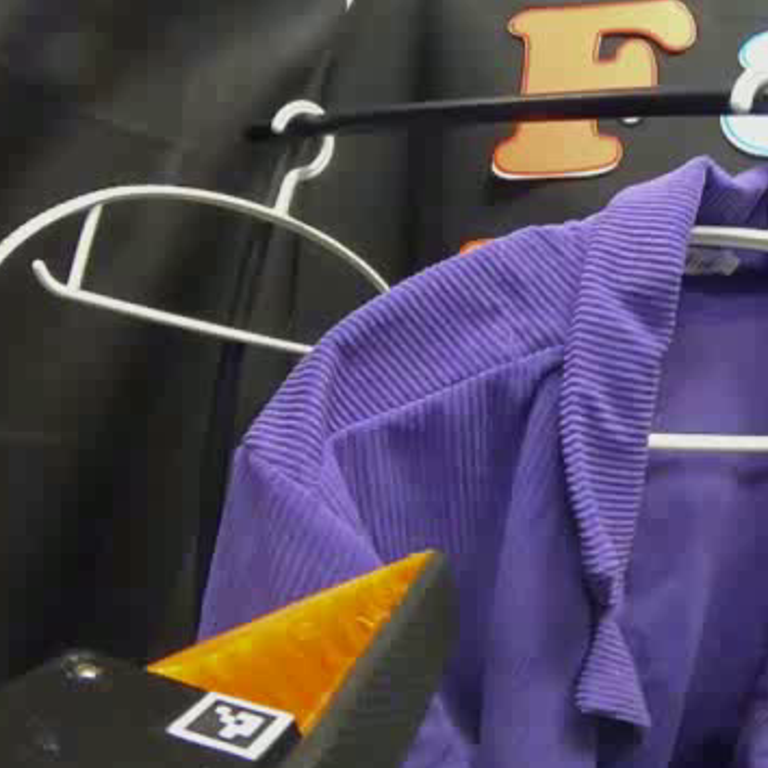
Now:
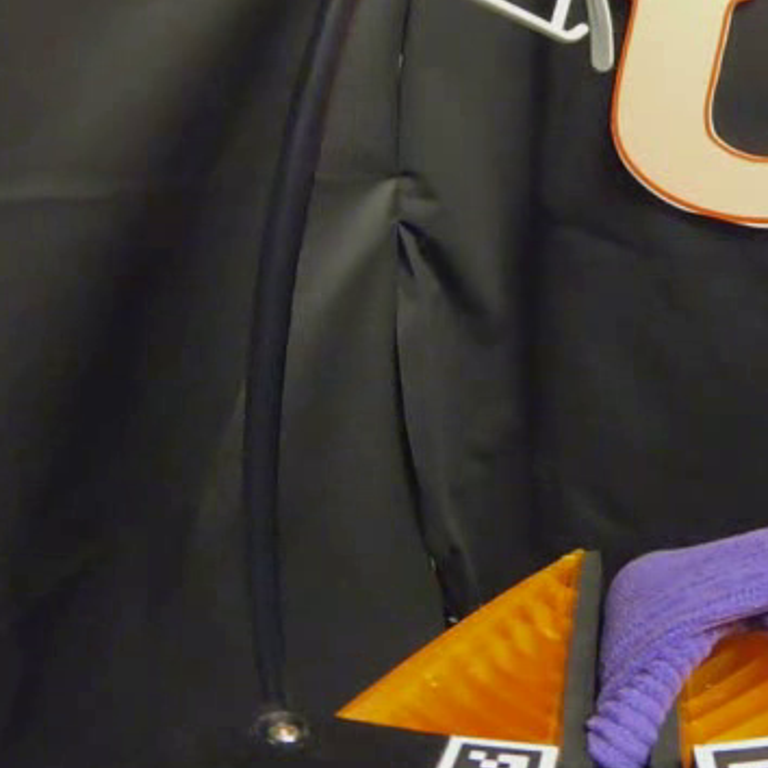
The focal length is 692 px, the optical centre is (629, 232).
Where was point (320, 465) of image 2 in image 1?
hidden
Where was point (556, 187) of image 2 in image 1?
hidden
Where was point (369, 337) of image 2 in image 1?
hidden
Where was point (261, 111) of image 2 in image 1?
[180, 372]
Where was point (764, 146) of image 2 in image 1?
hidden
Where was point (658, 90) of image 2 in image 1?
hidden
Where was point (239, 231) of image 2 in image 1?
[169, 465]
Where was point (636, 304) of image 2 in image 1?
hidden
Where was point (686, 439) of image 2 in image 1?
hidden
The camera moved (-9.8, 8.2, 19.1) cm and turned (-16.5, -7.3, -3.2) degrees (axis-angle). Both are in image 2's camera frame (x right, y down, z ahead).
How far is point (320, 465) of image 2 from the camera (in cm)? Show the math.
In image 1: hidden, so can't triangulate
Estimated depth ~ 71.4 cm
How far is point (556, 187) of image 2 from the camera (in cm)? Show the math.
In image 1: hidden, so can't triangulate
Estimated depth ~ 81.5 cm
